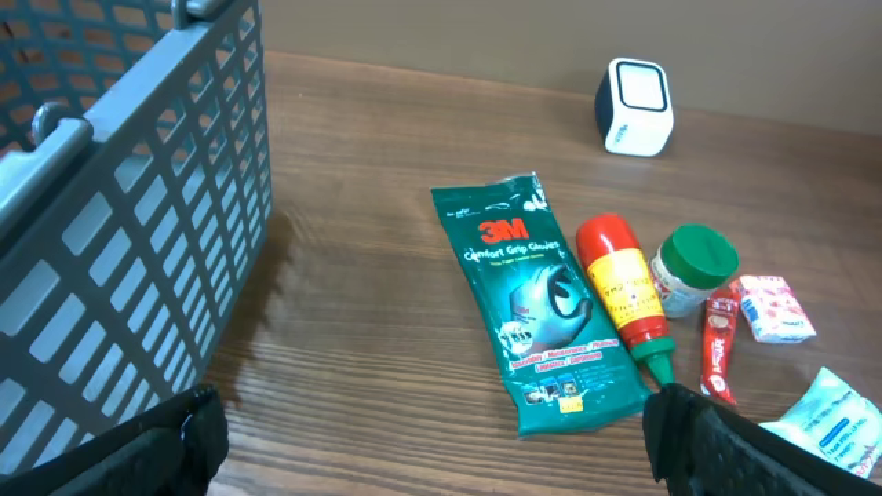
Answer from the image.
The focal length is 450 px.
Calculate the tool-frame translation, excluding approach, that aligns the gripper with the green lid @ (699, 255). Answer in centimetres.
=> right by 24.5, then down by 12.0
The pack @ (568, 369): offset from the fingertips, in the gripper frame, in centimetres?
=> right by 11.2, then down by 20.0, then forward by 24.0
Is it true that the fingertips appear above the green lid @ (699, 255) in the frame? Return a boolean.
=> False
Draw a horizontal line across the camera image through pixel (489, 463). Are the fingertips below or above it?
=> Above
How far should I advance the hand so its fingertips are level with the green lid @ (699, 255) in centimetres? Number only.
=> 30.9
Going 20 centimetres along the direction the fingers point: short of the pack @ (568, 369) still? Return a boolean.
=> True
